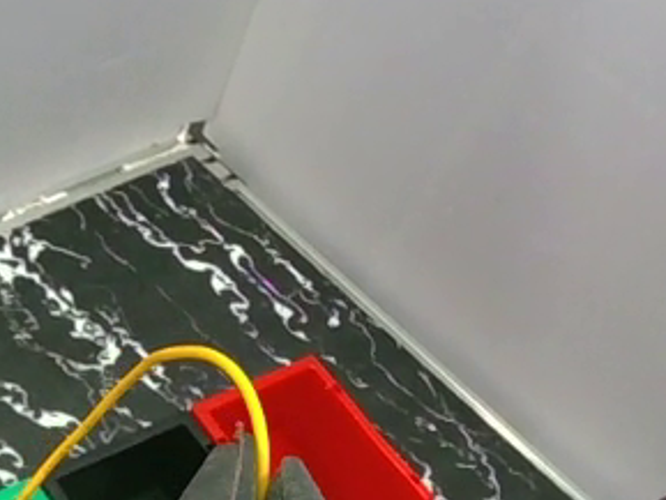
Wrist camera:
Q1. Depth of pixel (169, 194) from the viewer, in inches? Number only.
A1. 37.3

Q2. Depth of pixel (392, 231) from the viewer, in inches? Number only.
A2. 37.3

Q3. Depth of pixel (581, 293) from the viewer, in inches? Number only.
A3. 33.3

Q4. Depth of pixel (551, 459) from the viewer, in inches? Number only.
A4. 35.5

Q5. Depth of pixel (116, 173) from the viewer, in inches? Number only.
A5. 37.1

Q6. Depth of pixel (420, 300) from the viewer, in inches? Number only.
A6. 37.6

